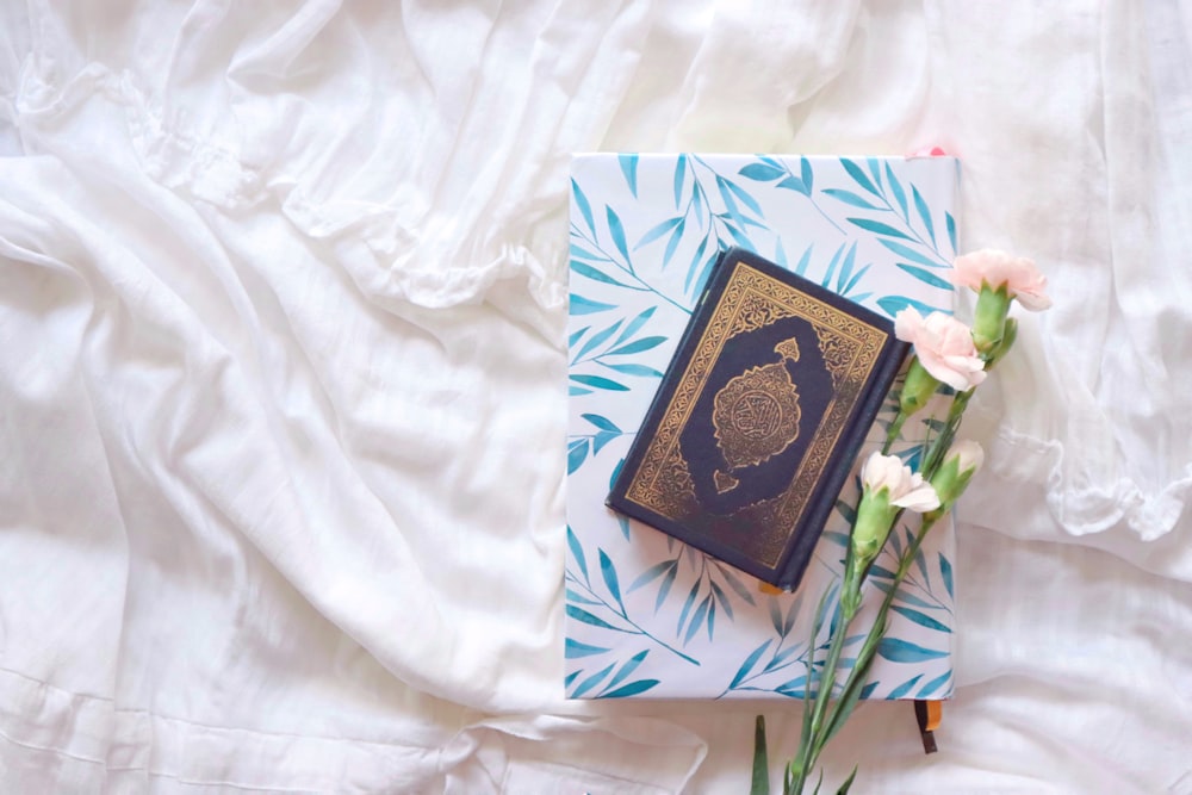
[request] Checking: how far is the book spine at [845, 460] from my camera right now? Round it. Use a full sentence.
[reply] Measured from the camera, the book spine at [845, 460] is 0.60 m away.
[request] The flower bud at [886, 503] — depth? Round it. Use a full sentence.
[reply] The camera sees the flower bud at [886, 503] at a depth of 0.57 m.
[request] The dark book cover at [758, 417] closer than 0.85 m to the lens? Yes or no?
[reply] yes
[request] From where this photo was taken, how far away is the white book cover at [627, 359]? Round it. Use a full sentence.
[reply] The camera's distance to the white book cover at [627, 359] comes out to 0.62 m.
[request] Let me know the depth of point [637, 416]. Round it. Use a full sentence.
[reply] Point [637, 416] is at a depth of 0.62 m.
